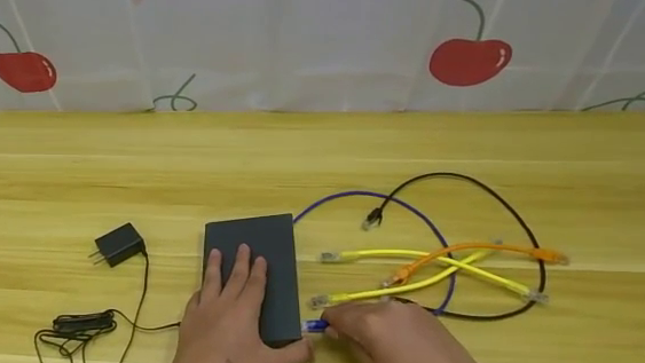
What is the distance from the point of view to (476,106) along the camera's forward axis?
818 mm

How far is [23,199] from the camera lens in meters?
0.652

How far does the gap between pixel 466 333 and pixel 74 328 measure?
400mm

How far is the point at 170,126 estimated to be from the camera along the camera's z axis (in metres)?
0.770

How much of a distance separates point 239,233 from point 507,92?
0.430 metres

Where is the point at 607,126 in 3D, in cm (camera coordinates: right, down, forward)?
(35.7, -8.2, 81.7)

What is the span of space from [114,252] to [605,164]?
0.607 m

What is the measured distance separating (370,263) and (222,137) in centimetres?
28.1

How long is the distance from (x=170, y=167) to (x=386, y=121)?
0.311 metres

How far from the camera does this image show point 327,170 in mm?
733

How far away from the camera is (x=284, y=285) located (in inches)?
22.44

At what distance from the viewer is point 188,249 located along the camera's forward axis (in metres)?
0.631

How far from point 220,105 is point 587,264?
0.487m

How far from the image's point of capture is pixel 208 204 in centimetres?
68.2

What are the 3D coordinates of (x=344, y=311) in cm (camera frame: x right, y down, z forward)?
(1.7, 13.0, 51.8)

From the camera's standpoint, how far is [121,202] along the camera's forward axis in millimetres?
665

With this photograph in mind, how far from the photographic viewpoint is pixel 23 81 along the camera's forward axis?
2.339 ft

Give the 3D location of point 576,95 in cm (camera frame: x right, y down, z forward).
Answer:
(32.6, -12.8, 82.3)
